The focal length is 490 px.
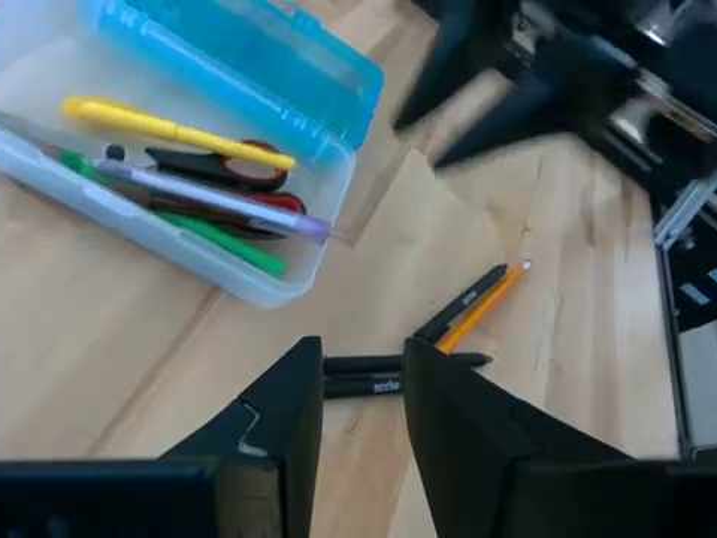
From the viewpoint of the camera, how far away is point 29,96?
10.63 inches

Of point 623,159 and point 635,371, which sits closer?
point 635,371

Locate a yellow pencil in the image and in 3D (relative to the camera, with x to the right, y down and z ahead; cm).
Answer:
(160, 135), at (-11.6, -7.8, 27.5)

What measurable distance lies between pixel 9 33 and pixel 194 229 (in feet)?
0.528

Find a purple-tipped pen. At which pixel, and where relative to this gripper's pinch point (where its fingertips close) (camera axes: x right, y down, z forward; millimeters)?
(229, 202), offset (-74, -57, 156)

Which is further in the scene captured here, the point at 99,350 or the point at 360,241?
the point at 360,241

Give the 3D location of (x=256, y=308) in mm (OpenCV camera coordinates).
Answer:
(-60, 23, 278)

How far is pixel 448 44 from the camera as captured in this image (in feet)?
0.817

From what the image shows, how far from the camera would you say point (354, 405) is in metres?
0.280

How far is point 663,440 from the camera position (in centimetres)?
41.0

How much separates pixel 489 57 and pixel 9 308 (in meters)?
0.261

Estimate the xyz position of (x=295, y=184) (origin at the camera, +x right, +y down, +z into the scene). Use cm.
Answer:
(-4.6, -6.0, 34.5)

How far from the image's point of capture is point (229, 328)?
26.4 cm

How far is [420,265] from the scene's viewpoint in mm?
372

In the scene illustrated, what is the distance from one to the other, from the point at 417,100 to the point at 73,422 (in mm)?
240

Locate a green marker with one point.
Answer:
(203, 232)

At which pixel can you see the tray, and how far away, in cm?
(2,157), 22.3 cm

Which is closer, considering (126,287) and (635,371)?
(126,287)

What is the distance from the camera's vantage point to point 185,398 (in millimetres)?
233

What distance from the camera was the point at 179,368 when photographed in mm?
239

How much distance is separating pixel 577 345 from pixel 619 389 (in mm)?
48
